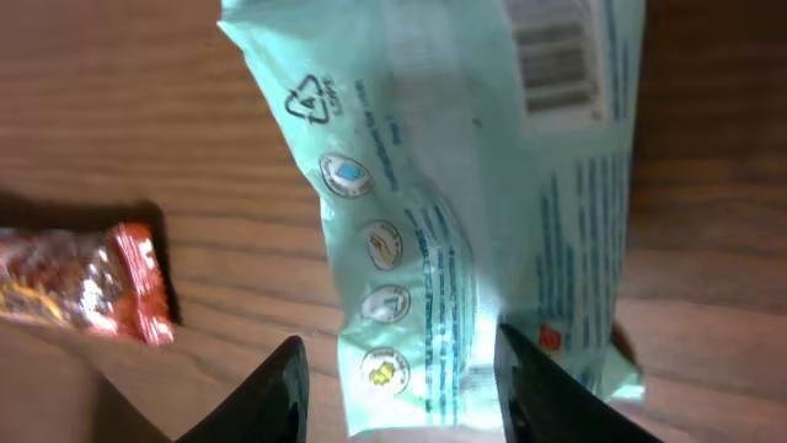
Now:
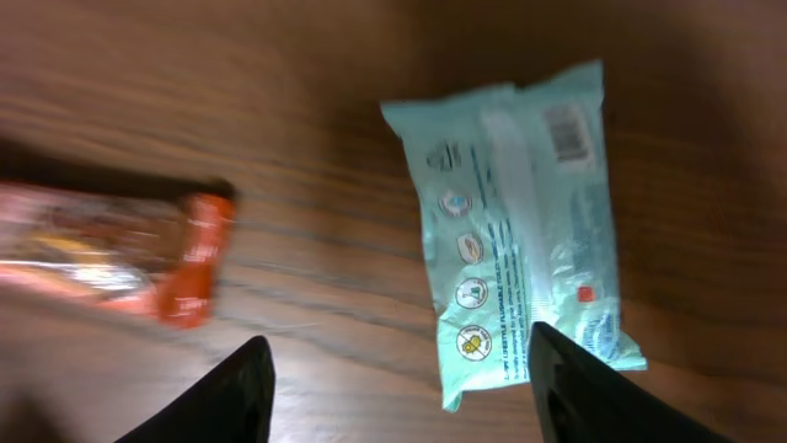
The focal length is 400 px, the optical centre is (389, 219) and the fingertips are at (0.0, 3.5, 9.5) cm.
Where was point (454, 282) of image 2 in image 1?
[359, 290]
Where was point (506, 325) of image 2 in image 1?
[433, 351]
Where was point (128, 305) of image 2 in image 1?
[104, 330]
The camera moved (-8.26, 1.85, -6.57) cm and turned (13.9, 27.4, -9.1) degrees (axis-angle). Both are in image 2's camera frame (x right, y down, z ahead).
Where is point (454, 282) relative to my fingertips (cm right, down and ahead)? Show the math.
Match in image 1: (359, 290)
Lens distortion: small
Without the rotation = (359, 290) rotated by (-13.9, -27.4, 9.1) degrees = (104, 397)
Shift in x = 104 - 454 = -350 px
Pixels from centre = 104 - 389 = -285 px
Depth = (focal length * move right - pixels from centre * move ahead) / shift = (400 * (-8.26) - (-285) * (-6.57)) / (-350) = (-3304 - 1872.45) / (-350) = -5176.45 / (-350) = 14.8 cm
Right of the camera = (x - centre x) * depth / focal length = (454 - 389) * 14.8 / 400 = 2.4 cm
Down from the camera = (y - centre y) * depth / focal length = (282 - 219) * 14.8 / 400 = 2.3 cm
From the fingertips = (right, down, depth) - fingertips = (2.4, 2.3, 14.8) - (0.0, 3.5, 9.5) = (2.4, -1.2, 5.3) cm
Is that point where the fingertips would close? no
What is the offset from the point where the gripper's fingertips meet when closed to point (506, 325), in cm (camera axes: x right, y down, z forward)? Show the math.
Match in image 1: (433, 351)
Lens distortion: small
Without the rotation = (433, 351) rotated by (-13.9, -27.4, 9.1) degrees = (190, 479)
Shift in x = 190 - 506 = -316 px
Pixels from centre = 190 - 389 = -199 px
Depth = (focal length * move right - pixels from centre * move ahead) / shift = (400 * (-8.26) - (-199) * (-6.57)) / (-316) = (-3304 - 1307.43) / (-316) = -4611.43 / (-316) = 14.6 cm
Right of the camera = (x - centre x) * depth / focal length = (506 - 389) * 14.6 / 400 = 4.3 cm
Down from the camera = (y - centre y) * depth / focal length = (325 - 219) * 14.6 / 400 = 3.9 cm
From the fingertips = (right, down, depth) - fingertips = (4.3, 3.9, 14.6) - (0.0, 3.5, 9.5) = (4.3, 0.4, 5.1) cm
Is that point where the fingertips would close? no
